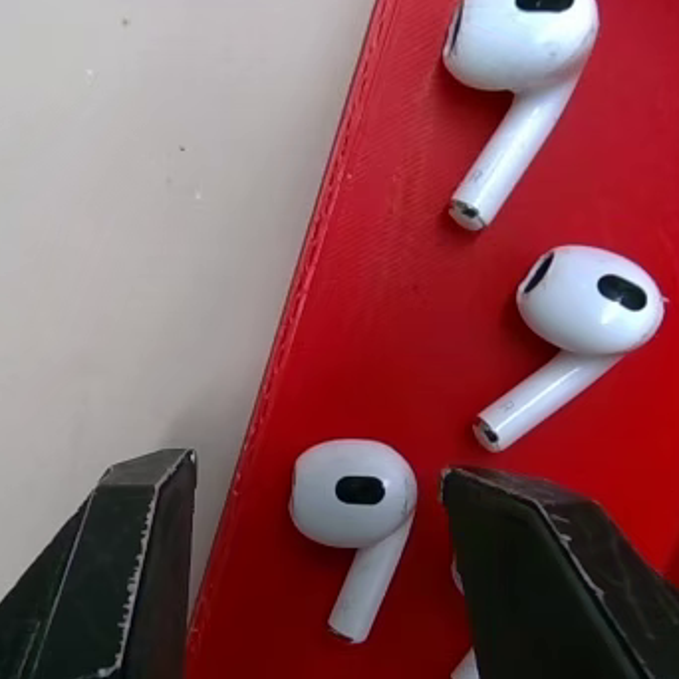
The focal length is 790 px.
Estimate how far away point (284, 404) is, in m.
0.106
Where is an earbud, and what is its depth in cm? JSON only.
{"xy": [584, 298], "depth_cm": 9.7}
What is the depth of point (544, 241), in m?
0.105
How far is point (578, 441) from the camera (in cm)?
11.1
